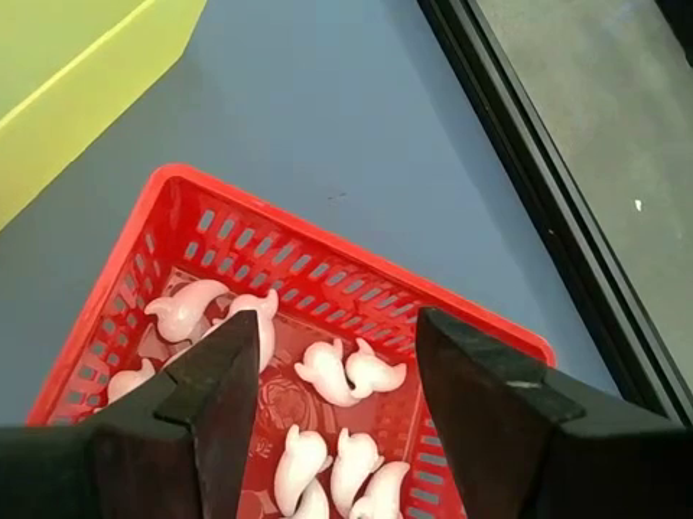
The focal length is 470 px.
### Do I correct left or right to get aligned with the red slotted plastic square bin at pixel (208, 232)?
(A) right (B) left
(B)

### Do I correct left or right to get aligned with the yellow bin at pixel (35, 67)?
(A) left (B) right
(A)

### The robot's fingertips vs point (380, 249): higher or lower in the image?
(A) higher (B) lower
(B)

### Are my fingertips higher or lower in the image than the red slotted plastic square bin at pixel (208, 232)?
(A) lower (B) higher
(A)

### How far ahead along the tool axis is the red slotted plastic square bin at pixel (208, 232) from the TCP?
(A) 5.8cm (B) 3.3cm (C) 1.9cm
(A)

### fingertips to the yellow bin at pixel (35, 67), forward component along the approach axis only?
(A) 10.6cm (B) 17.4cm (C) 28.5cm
(A)

